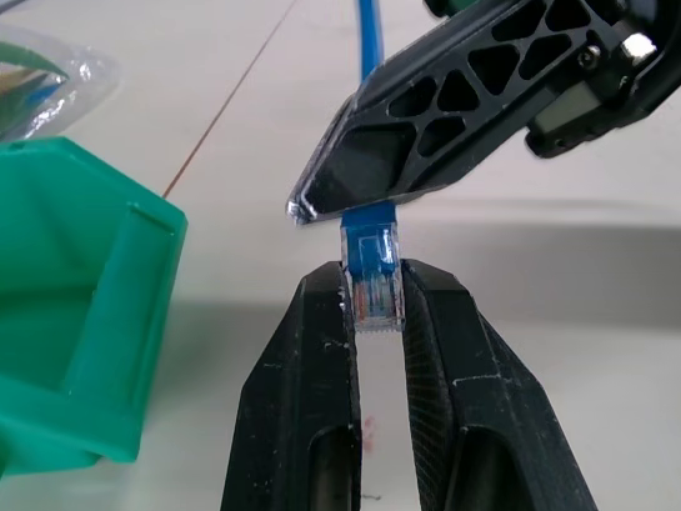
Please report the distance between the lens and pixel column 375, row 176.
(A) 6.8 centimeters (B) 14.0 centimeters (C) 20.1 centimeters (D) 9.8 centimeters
(D)
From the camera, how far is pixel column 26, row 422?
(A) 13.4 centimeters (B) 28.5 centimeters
(A)
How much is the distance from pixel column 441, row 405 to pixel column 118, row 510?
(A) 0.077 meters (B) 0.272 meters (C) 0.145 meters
(C)
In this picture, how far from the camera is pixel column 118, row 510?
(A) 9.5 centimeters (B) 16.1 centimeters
(B)
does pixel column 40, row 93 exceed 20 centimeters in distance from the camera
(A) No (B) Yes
(B)
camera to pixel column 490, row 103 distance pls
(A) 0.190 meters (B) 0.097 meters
(B)
